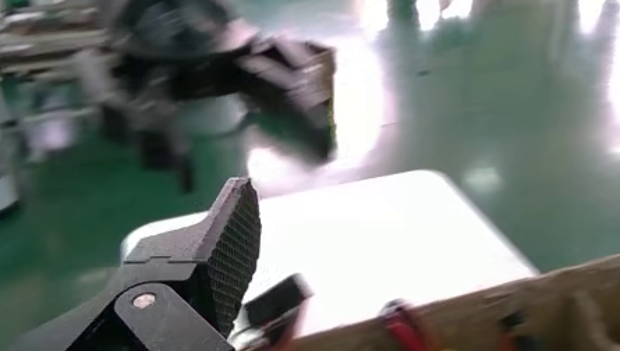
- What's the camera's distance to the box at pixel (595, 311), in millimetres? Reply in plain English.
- The box at pixel (595, 311) appears at a camera distance of 465 mm.
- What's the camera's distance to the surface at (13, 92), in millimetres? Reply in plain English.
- The surface at (13, 92) appears at a camera distance of 3533 mm.
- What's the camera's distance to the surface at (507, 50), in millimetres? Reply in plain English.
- The surface at (507, 50) appears at a camera distance of 3881 mm.
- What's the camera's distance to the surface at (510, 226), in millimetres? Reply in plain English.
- The surface at (510, 226) appears at a camera distance of 2204 mm.
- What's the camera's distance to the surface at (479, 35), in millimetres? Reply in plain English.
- The surface at (479, 35) appears at a camera distance of 4213 mm.
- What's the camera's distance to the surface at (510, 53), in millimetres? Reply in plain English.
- The surface at (510, 53) appears at a camera distance of 3844 mm.
